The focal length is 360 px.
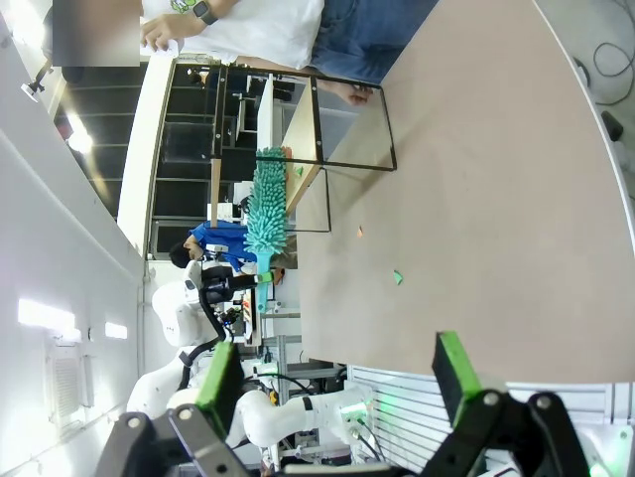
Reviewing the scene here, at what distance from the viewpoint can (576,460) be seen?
0.061m

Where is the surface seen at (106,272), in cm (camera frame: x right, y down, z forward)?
(-251.7, 32.2, 372.1)

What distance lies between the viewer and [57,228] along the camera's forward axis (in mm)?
2415

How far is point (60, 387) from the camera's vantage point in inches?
87.69

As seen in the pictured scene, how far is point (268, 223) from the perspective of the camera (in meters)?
0.846

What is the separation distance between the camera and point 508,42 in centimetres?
36.1

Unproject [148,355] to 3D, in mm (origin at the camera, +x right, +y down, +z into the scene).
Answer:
(-2640, 1700, 4933)

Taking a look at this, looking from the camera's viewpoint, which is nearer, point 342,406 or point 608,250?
point 608,250

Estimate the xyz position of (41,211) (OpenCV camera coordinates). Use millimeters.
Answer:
(-2105, -262, 2120)

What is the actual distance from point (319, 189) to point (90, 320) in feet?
10.626

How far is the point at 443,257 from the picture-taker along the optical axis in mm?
527

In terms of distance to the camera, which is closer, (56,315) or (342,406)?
(342,406)

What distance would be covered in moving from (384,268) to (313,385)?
6.814 ft

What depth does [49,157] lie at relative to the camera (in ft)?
7.120

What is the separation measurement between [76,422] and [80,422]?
0.097 m

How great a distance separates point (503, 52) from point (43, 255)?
2993 mm

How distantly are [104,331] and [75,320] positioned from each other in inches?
32.26

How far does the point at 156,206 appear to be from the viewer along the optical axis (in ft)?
16.503

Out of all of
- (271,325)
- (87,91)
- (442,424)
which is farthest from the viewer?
(87,91)

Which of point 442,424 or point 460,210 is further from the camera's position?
point 442,424

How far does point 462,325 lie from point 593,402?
0.235 meters

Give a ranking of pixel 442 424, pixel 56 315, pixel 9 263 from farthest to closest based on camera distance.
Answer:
pixel 56 315 → pixel 9 263 → pixel 442 424

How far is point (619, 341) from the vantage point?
23.6cm
